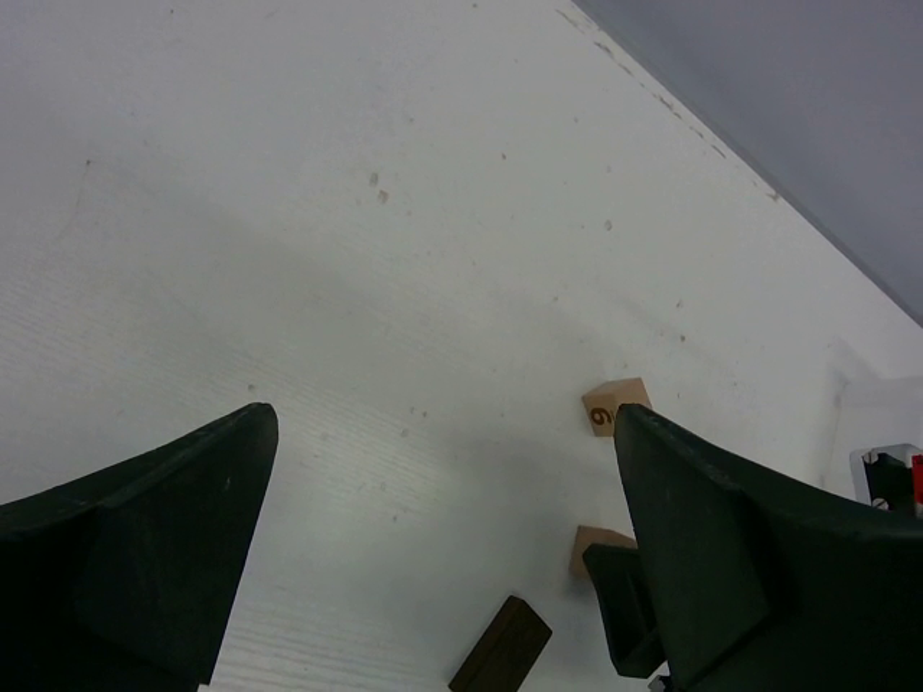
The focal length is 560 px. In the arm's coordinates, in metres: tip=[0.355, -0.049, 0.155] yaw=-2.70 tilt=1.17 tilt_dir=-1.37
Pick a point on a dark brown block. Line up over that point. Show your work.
Dark brown block: pixel (501, 659)
Going straight down, the gripper lands at: (294, 470)
Error right in the picture ~ 0.117 m
Error up in the picture ~ -0.097 m
Picture right, in the arm's axes = (cos(yaw), sin(yaw)) = (cos(-2.70), sin(-2.70)) = (-0.904, -0.427)
Picture up, in the arm's axes = (-sin(yaw), cos(yaw)) = (0.427, -0.904)
Move = error right * picture right + error up * picture up = 0.117 * (-0.904, -0.427) + (-0.097) * (0.427, -0.904) = (-0.147, 0.038) m
New position = tip + move = (0.355, -0.049) + (-0.147, 0.038) = (0.208, -0.011) m
Distance to move = sqrt((-0.147)**2 + 0.038**2) = 0.152 m
Already lined up (within 0.02 m)? 0.152 >= 0.02, so no
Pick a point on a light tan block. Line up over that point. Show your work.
Light tan block: pixel (587, 534)
Going straight down, the gripper lands at: (294, 470)
Error right in the picture ~ 0.190 m
Error up in the picture ~ -0.035 m
Picture right, in the arm's axes = (cos(yaw), sin(yaw)) = (cos(-2.70), sin(-2.70)) = (-0.904, -0.427)
Picture up, in the arm's axes = (-sin(yaw), cos(yaw)) = (0.427, -0.904)
Move = error right * picture right + error up * picture up = 0.190 * (-0.904, -0.427) + (-0.035) * (0.427, -0.904) = (-0.187, -0.049) m
New position = tip + move = (0.355, -0.049) + (-0.187, -0.049) = (0.168, -0.098) m
Distance to move = sqrt((-0.187)**2 + (-0.049)**2) = 0.193 m
Already lined up (within 0.02 m)? 0.193 >= 0.02, so no
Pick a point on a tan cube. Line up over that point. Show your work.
Tan cube: pixel (600, 402)
Going straight down, the gripper lands at: (294, 470)
Error right in the picture ~ 0.189 m
Error up in the picture ~ 0.049 m
Picture right, in the arm's axes = (cos(yaw), sin(yaw)) = (cos(-2.70), sin(-2.70)) = (-0.904, -0.427)
Picture up, in the arm's axes = (-sin(yaw), cos(yaw)) = (0.427, -0.904)
Move = error right * picture right + error up * picture up = 0.189 * (-0.904, -0.427) + 0.049 * (0.427, -0.904) = (-0.150, -0.125) m
New position = tip + move = (0.355, -0.049) + (-0.150, -0.125) = (0.205, -0.174) m
Distance to move = sqrt((-0.150)**2 + (-0.125)**2) = 0.195 m
Already lined up (within 0.02 m)? 0.195 >= 0.02, so no
